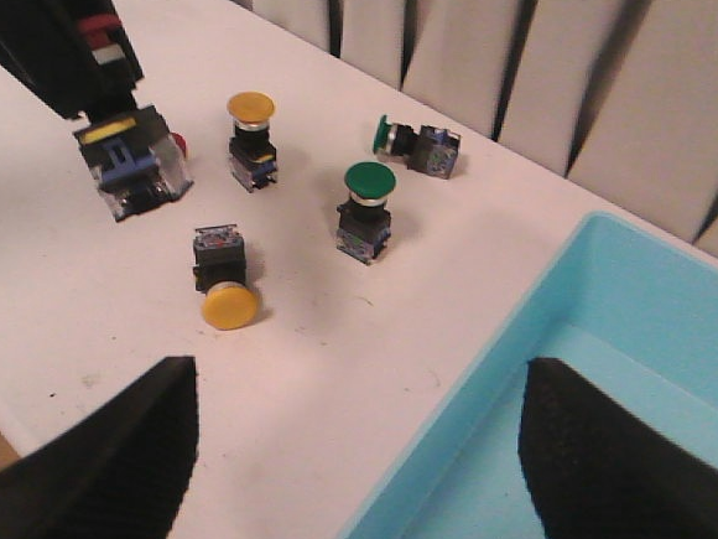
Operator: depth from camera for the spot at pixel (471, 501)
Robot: It's 366 mm away.
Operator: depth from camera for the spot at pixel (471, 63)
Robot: It's 587 mm away.
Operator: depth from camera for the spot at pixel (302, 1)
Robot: It's 697 mm away.
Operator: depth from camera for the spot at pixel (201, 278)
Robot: It's 439 mm away.
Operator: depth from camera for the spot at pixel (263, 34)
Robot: It's 696 mm away.
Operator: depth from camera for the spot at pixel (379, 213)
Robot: It's 469 mm away.
